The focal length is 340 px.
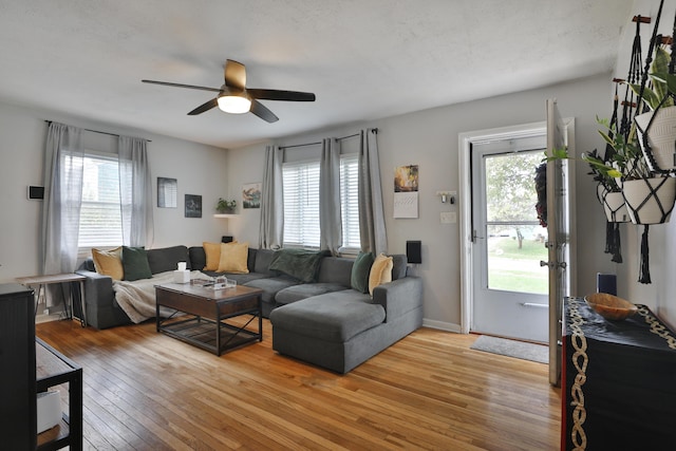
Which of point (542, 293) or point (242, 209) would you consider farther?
point (242, 209)

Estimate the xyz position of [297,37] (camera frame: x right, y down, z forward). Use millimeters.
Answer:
(-292, -1351, 2434)

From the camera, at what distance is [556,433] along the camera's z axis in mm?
2000

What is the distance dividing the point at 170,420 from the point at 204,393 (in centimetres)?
35

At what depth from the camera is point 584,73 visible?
9.91 feet

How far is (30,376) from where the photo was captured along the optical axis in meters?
0.98

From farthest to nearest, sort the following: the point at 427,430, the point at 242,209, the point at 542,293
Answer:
the point at 242,209
the point at 542,293
the point at 427,430

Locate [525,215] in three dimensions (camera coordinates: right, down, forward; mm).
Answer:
(1966, -100, 3551)

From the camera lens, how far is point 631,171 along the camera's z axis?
1.34 meters

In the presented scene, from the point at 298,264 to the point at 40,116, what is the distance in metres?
3.63

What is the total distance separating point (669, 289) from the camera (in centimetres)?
151

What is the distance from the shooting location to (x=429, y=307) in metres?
4.02

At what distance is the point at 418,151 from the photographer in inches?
161

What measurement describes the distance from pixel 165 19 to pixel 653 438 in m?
3.26

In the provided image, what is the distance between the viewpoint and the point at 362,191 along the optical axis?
4383 mm

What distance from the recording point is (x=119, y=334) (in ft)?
12.4

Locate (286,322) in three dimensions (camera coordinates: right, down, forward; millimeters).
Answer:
(-465, 881, 3070)

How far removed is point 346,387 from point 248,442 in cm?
87

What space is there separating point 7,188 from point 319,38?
4.05 m

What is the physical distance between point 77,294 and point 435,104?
15.9 ft

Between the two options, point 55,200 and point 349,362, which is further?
point 55,200

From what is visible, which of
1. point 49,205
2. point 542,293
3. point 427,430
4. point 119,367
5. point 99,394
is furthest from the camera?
point 49,205

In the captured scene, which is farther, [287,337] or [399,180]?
[399,180]
